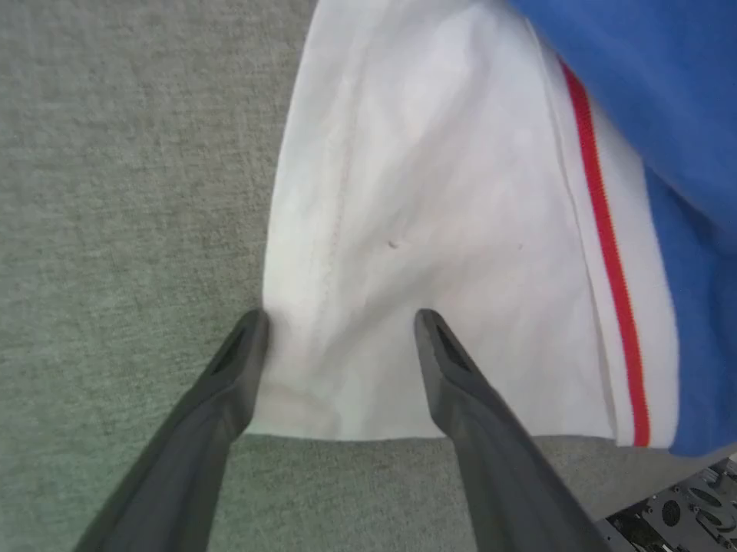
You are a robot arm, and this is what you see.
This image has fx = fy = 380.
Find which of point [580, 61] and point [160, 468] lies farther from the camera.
Point [580, 61]
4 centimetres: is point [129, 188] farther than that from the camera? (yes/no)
Yes
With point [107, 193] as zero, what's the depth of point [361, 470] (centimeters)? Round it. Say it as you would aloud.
Two centimetres
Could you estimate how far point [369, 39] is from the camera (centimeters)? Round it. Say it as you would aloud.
Ten centimetres
